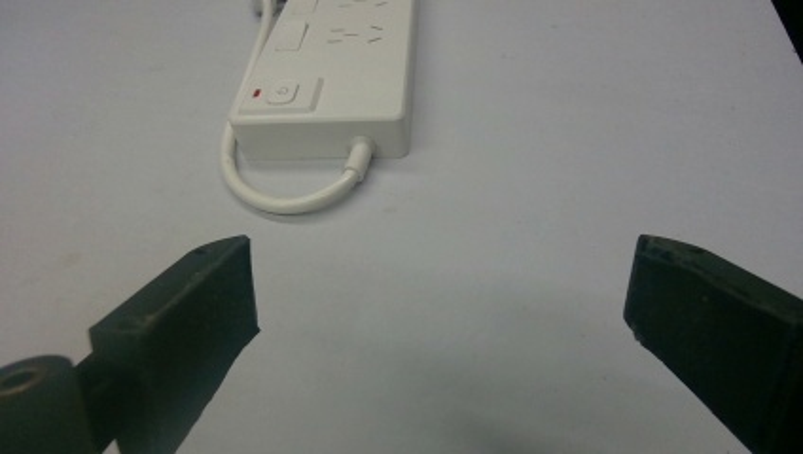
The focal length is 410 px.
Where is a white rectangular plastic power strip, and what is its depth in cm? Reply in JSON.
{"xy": [324, 95], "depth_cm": 20.6}
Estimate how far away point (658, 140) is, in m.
0.21
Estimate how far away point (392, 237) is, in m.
0.18
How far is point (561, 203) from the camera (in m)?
0.19
